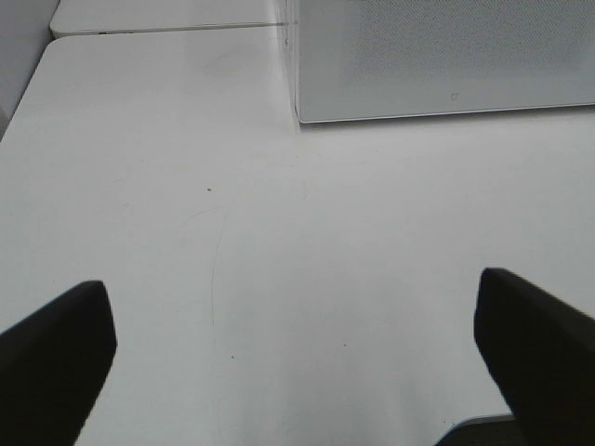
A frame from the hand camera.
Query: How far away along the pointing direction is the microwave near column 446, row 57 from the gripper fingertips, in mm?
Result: Approx. 407 millimetres.
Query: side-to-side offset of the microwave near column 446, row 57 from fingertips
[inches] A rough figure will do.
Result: Right: 7 inches.
